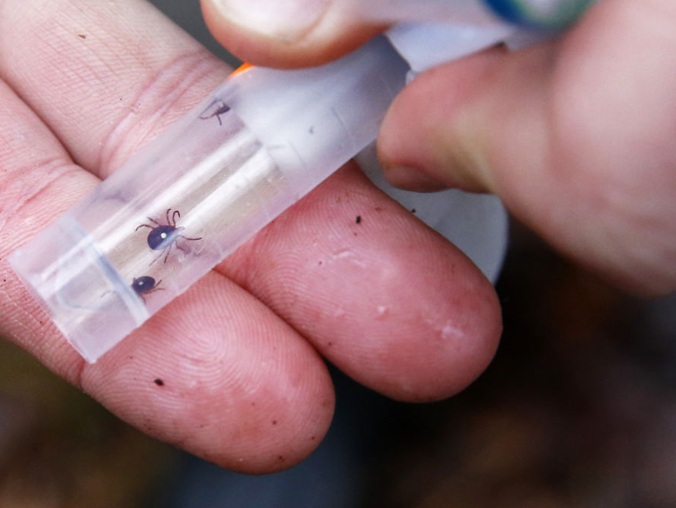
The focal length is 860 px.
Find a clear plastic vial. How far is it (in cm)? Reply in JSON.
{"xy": [204, 190], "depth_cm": 7.8}
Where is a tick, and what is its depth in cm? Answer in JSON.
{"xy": [166, 234], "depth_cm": 7.9}
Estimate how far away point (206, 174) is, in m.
0.077
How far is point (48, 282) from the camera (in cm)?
7.5
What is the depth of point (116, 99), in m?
0.090
